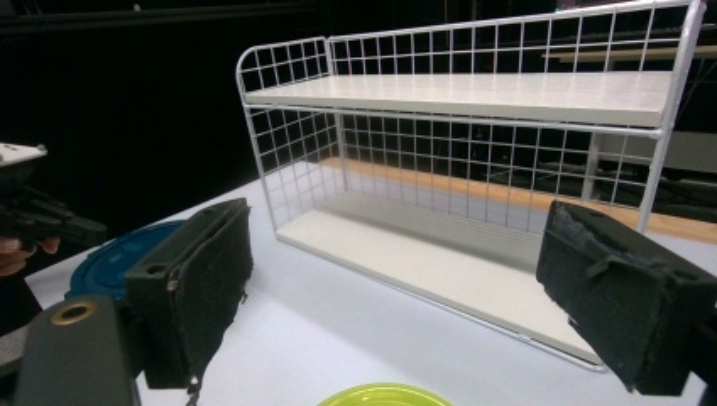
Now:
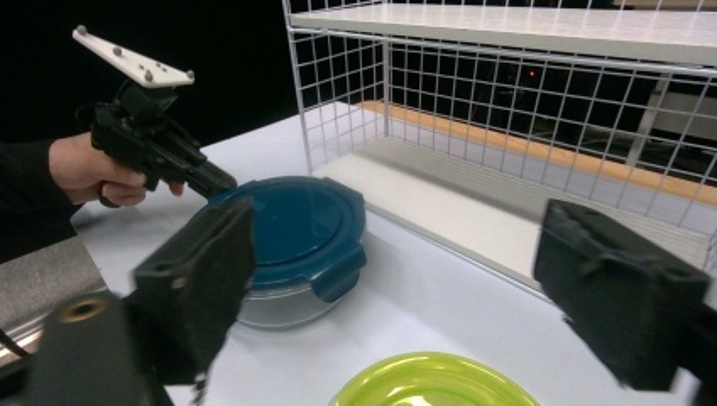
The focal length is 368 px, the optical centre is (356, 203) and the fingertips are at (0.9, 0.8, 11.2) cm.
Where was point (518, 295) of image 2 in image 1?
[479, 330]
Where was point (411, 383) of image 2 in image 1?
out of view
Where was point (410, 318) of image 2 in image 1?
[370, 357]
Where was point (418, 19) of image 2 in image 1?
[362, 92]
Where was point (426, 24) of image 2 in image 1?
[371, 97]
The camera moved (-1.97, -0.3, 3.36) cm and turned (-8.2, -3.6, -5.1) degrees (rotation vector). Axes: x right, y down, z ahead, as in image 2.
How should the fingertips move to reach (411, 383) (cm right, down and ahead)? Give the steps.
In image 1: out of view, so can't triangulate
Estimated depth ~ 18.7 cm
Right of the camera = (x - centre x) * depth / focal length = (411 - 356) * 18.7 / 368 = 2.8 cm
Down from the camera = (y - centre y) * depth / focal length = (383 - 203) * 18.7 / 368 = 9.1 cm
From the fingertips = (right, down, depth) - fingertips = (2.8, 9.1, 18.7) - (0.9, 0.8, 11.2) = (1.9, 8.3, 7.5) cm
Would closing now pinch that exact spot? no
